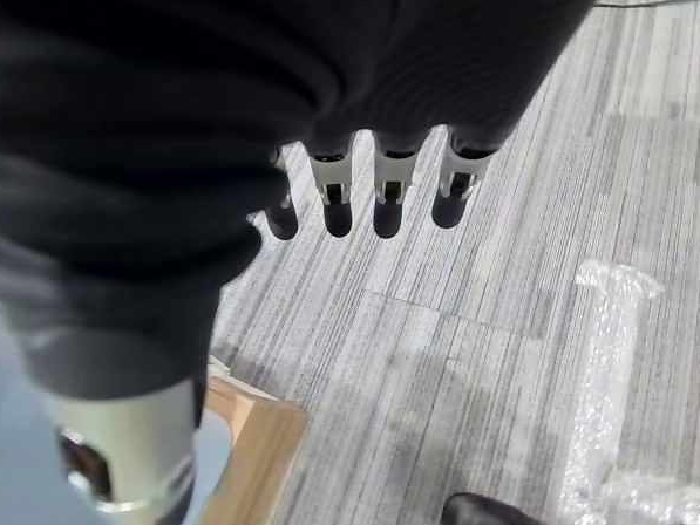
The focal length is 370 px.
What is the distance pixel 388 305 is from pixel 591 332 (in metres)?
0.293

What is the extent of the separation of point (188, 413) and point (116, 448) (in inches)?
0.80

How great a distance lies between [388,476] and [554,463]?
0.732 feet

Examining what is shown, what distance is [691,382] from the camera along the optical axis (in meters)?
0.492

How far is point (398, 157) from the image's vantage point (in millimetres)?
142

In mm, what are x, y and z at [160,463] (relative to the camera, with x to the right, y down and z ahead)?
(-48, 51, 90)

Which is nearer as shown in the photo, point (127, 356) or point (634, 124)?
point (127, 356)

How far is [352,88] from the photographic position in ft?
0.242

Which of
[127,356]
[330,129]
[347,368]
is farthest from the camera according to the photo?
[347,368]

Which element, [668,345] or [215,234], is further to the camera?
[668,345]

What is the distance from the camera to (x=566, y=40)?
78 millimetres

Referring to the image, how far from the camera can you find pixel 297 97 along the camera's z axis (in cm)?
6.4

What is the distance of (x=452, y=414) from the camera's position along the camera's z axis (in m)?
0.548

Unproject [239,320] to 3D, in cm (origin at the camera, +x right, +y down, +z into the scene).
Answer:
(-20.9, 11.0, 68.4)

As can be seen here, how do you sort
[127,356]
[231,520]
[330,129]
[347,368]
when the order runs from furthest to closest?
[347,368] → [231,520] → [330,129] → [127,356]

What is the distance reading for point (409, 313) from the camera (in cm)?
61.9

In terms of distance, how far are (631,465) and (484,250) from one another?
0.346 meters

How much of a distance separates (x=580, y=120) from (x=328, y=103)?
2.487 feet

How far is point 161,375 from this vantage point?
0.227ft

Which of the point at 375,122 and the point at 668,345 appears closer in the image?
the point at 375,122

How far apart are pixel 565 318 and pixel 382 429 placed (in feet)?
1.043

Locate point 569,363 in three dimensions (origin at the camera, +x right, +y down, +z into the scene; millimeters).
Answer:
(310, 145, 537)

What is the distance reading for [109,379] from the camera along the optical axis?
0.203 ft
